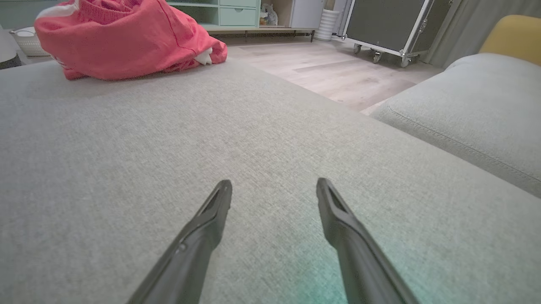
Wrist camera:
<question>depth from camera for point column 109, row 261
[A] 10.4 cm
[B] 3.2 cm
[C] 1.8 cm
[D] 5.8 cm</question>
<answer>[A] 10.4 cm</answer>
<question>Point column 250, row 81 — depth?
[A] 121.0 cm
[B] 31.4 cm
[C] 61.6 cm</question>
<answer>[B] 31.4 cm</answer>
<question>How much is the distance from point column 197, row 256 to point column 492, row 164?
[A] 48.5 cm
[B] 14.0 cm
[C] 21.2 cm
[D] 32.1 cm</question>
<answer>[A] 48.5 cm</answer>
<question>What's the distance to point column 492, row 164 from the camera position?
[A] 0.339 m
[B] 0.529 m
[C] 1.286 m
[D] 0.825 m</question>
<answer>[A] 0.339 m</answer>
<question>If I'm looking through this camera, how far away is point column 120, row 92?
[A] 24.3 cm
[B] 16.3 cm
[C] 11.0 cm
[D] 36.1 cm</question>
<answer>[A] 24.3 cm</answer>
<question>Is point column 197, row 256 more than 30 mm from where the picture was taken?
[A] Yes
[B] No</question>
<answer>[A] Yes</answer>
